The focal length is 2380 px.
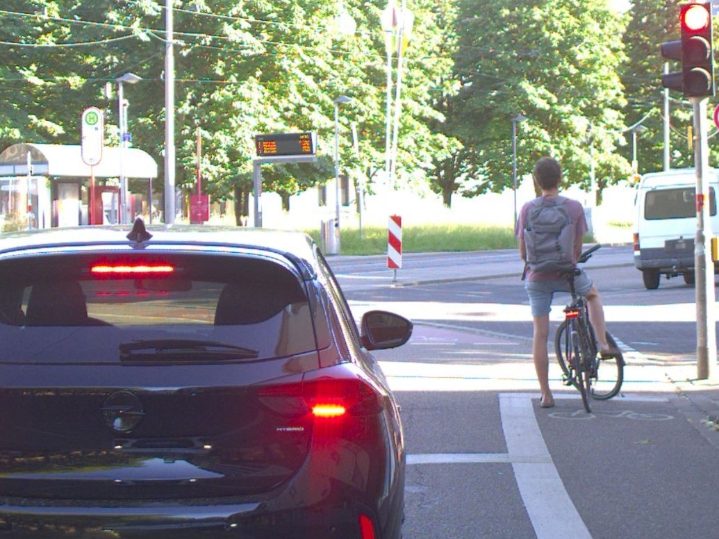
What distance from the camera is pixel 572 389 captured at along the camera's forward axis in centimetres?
1802

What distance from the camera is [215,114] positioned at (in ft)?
247

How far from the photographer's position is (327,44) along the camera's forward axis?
257ft

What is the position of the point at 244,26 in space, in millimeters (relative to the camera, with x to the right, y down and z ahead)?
(-3519, -7437, 73168)

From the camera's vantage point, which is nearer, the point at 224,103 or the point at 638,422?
the point at 638,422

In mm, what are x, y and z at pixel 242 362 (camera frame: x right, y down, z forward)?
(-347, 273, 7054)

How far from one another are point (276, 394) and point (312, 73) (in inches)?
2788

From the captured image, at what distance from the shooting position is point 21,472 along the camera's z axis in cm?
697

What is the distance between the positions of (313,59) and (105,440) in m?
70.5

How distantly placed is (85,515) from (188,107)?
2725 inches

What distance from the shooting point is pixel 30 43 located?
250 feet

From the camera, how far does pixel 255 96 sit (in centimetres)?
7544

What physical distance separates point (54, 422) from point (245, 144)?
230ft

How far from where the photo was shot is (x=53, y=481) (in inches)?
274

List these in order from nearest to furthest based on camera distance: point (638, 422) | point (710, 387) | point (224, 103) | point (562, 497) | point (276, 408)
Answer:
point (276, 408)
point (562, 497)
point (638, 422)
point (710, 387)
point (224, 103)

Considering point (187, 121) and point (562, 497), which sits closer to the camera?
point (562, 497)

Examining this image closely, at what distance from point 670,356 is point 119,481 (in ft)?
57.2

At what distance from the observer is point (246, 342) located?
7.19 metres

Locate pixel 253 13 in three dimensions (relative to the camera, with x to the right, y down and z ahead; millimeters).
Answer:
(-3310, -7991, 74705)

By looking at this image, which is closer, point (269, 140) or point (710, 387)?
point (710, 387)

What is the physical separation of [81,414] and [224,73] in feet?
228

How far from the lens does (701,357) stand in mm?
24221

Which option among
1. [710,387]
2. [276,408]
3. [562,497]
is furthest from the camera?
[710,387]
